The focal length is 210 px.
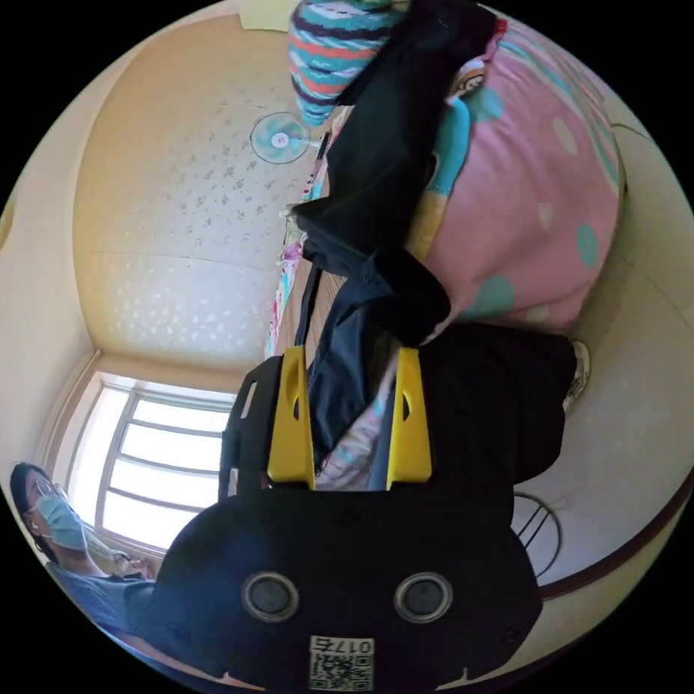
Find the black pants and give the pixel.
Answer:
(377, 301)

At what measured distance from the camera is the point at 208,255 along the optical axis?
1.43m

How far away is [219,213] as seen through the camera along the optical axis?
1252 millimetres

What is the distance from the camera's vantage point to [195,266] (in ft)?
4.75

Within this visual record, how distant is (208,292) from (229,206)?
2.560 ft

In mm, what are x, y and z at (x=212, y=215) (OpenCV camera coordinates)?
(-1045, -1030, 1243)

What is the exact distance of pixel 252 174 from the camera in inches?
44.79

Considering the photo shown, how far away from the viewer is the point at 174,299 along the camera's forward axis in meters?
1.55

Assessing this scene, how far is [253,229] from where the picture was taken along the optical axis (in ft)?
4.63

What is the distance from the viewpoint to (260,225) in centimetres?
141.1

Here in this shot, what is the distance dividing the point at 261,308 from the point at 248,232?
2.306 ft

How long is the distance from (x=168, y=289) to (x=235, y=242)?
814 mm

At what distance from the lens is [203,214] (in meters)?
1.21

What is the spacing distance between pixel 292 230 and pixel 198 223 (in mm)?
942

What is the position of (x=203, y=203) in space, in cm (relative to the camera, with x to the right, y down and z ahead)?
(-109.9, -111.5, 115.6)
